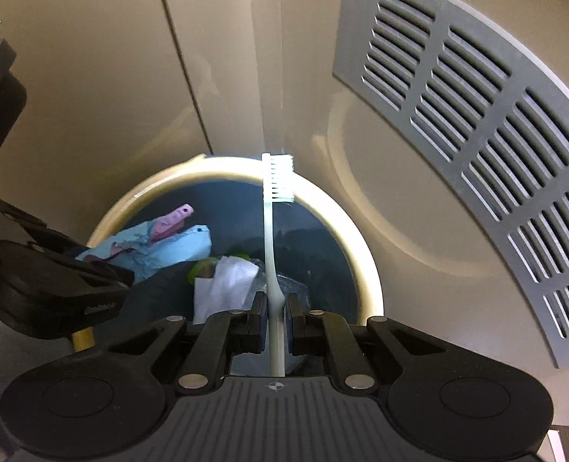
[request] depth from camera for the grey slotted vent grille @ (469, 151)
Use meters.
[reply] The depth is 0.113 meters.
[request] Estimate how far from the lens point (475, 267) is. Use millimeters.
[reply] That's 146 millimeters.
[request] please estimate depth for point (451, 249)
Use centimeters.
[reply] 16.2 centimeters, roughly.
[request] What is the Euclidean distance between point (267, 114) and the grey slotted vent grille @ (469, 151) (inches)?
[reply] I get 8.9 inches.
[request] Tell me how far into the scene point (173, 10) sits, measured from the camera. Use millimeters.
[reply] Approximately 141 millimeters.
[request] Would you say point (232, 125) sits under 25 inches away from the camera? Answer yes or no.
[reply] Yes.
